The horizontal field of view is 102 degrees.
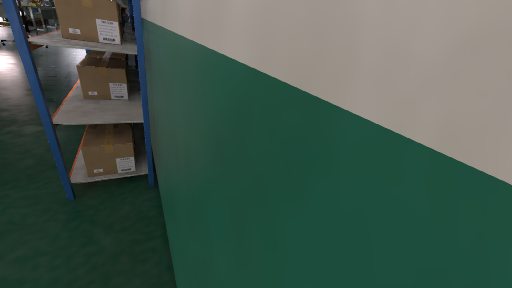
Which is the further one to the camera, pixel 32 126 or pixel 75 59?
pixel 75 59

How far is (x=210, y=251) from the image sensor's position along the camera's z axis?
15.39 inches

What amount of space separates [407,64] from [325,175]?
0.226 ft

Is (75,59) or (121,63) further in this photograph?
(75,59)

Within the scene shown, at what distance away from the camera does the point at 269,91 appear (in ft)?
0.560

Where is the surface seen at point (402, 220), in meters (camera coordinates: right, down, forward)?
(0.063, 0.033, 0.090)

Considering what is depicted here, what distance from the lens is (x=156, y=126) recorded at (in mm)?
1336

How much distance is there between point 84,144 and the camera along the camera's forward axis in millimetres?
1415

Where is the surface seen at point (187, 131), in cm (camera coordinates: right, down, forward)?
(-15.7, -2.9, 48.0)

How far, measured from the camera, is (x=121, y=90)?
1686 millimetres

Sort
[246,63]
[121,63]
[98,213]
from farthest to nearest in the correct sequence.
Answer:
1. [121,63]
2. [98,213]
3. [246,63]

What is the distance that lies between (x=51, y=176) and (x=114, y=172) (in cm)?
51.8

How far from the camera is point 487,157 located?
66 mm

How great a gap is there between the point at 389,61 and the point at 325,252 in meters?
0.113

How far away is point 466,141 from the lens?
70 mm

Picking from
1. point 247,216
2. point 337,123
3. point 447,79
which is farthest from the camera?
point 247,216

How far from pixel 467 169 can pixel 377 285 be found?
70 millimetres

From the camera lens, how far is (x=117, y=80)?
1.642 m

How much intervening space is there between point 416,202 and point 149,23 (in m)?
1.376

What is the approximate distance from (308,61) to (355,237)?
10.5 centimetres

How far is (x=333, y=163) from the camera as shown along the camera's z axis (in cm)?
12.0

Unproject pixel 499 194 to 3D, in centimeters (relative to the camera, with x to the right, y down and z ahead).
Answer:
(7.5, 1.6, 6.5)
